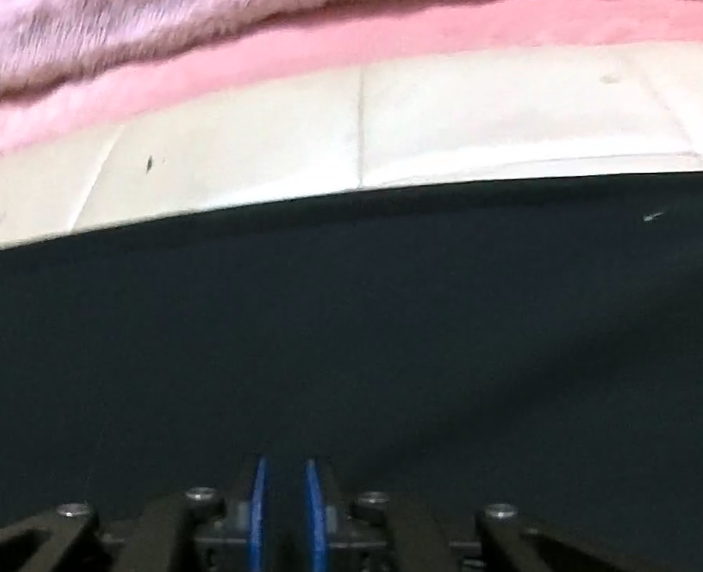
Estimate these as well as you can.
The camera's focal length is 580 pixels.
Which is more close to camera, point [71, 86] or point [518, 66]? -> point [518, 66]
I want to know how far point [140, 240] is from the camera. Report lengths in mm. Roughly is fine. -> about 309 mm
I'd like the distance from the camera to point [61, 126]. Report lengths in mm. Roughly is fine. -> about 497 mm
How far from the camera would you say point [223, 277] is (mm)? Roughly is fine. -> about 277 mm
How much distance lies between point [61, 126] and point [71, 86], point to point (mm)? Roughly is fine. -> about 59 mm
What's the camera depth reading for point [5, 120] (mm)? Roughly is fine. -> about 517 mm
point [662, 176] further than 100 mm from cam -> yes
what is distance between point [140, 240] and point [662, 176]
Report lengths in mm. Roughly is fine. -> about 281 mm
